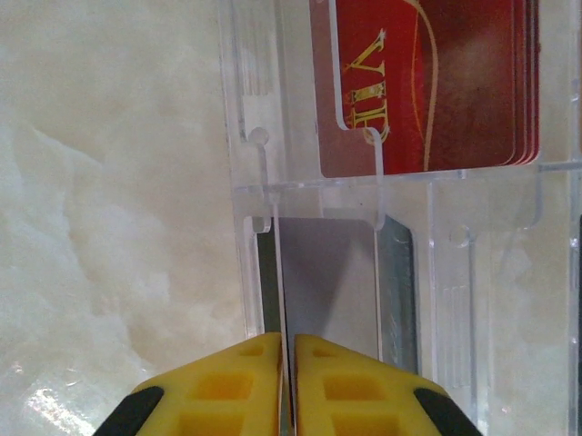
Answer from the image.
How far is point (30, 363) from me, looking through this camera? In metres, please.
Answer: 0.12 metres
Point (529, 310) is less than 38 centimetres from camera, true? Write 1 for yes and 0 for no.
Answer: 1
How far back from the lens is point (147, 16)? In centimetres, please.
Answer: 12 centimetres
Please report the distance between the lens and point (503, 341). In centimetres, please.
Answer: 17 centimetres
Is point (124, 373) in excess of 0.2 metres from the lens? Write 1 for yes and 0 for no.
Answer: 0
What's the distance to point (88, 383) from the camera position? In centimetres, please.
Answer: 12 centimetres
